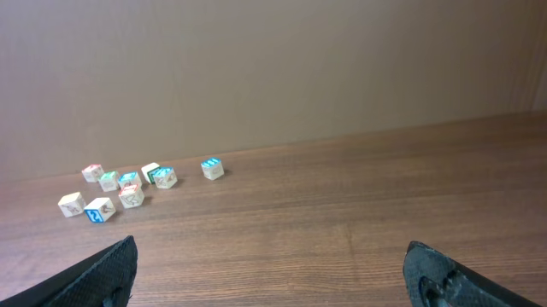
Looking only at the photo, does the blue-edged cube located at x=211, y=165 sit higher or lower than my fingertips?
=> The blue-edged cube located at x=211, y=165 is higher in the photo.
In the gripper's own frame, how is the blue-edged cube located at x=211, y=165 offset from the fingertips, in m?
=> Go 0.116 metres to the left, 0.171 metres down and 0.397 metres forward.
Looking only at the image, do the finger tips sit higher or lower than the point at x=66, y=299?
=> The finger tips are higher in the image.
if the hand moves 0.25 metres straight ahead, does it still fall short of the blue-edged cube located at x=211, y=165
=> Yes
